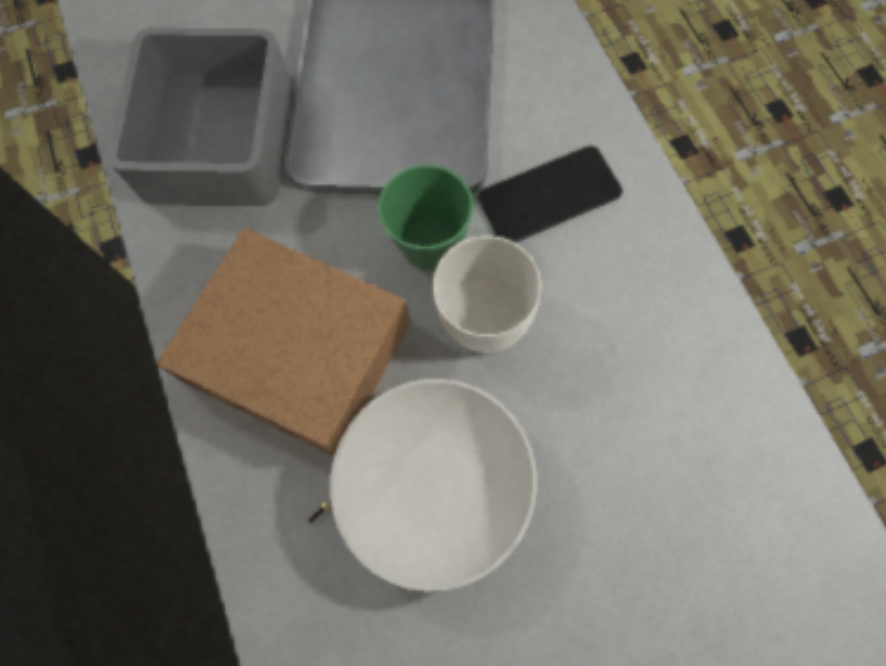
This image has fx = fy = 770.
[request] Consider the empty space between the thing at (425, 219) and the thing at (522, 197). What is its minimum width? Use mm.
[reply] 32 millimetres
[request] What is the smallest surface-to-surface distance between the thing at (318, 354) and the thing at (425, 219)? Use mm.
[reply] 43 millimetres
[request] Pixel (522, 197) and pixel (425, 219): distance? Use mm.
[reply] 104 millimetres
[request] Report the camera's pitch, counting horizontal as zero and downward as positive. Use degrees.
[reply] 72°
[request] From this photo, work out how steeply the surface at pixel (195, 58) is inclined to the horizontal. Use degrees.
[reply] 90°
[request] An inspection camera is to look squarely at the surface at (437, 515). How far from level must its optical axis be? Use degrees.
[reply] 90°
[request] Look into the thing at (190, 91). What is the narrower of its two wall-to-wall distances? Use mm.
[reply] 131 millimetres
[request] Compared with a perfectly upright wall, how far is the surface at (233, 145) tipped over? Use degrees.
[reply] 90°
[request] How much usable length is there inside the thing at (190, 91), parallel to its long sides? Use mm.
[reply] 152 millimetres
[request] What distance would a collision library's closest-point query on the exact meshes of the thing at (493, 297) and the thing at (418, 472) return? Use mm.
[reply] 36 millimetres
